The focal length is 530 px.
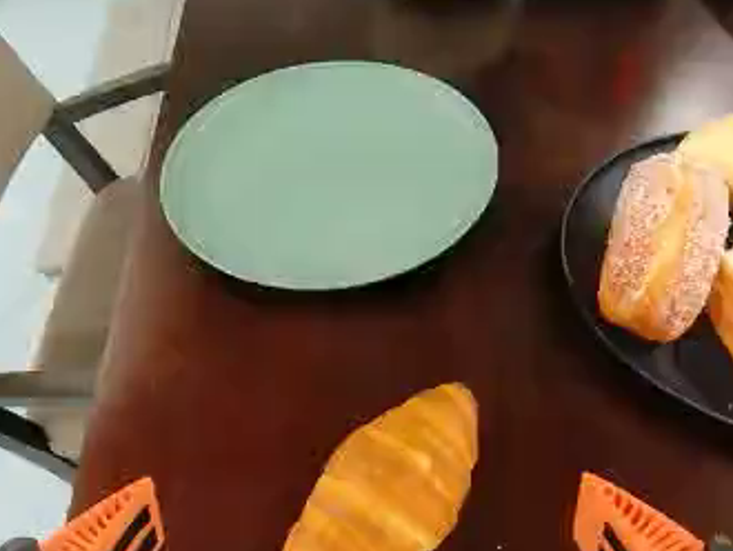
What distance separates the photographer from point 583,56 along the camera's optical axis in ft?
1.751

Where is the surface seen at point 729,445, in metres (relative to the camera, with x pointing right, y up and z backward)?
(0.203, -0.094, -0.282)

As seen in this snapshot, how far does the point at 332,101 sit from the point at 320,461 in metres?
0.325

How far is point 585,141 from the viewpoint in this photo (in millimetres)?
458

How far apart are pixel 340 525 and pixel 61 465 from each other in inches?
23.38

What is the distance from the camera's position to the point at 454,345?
33.7 cm

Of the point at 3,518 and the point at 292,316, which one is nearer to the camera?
the point at 292,316

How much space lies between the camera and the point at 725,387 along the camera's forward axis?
0.302m

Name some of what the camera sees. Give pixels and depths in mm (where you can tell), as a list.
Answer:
- round green plate [329,176]: 437 mm
- golden croissant [385,498]: 231 mm
- black plate [594,252]

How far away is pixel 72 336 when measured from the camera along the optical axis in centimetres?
70.3

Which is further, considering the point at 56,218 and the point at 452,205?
the point at 56,218

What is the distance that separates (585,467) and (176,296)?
286mm

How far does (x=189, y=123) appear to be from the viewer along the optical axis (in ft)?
1.563

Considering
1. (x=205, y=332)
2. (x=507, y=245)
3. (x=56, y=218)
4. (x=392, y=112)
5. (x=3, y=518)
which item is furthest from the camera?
(x=56, y=218)

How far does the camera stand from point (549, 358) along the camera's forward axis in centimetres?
32.6

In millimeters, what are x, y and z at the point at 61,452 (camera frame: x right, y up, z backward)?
(-389, -223, -646)

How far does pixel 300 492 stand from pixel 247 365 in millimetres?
93

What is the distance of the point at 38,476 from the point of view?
1044 millimetres
